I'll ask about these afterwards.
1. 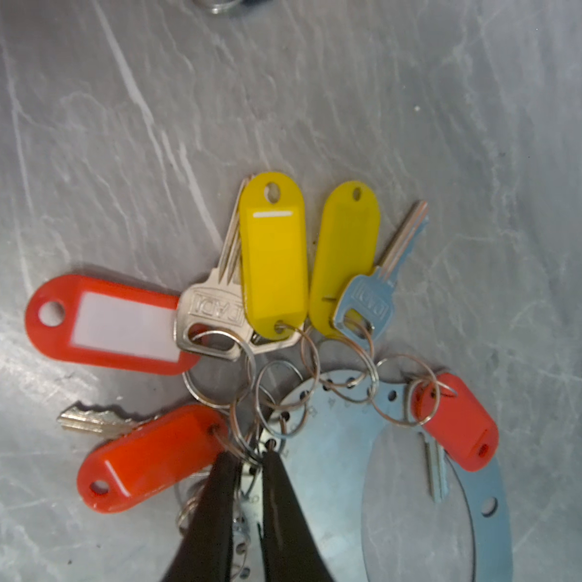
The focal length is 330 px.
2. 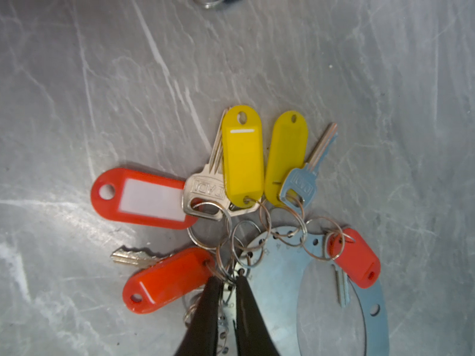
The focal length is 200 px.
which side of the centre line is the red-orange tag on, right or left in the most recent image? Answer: left
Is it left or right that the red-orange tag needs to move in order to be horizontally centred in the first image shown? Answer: right
